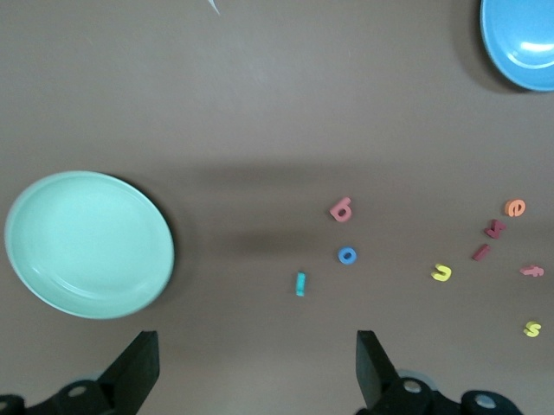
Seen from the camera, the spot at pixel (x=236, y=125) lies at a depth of 0.42 metres.
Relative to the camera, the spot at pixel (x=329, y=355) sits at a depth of 0.53 metres.
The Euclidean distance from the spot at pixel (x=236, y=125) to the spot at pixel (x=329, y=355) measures 0.38 metres.
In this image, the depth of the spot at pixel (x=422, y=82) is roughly 0.42 metres.
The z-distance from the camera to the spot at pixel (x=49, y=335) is 0.48 metres.
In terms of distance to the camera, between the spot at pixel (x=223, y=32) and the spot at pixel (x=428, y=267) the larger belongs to the spot at pixel (x=428, y=267).
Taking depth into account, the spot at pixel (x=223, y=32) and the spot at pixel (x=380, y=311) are 0.44 metres apart.
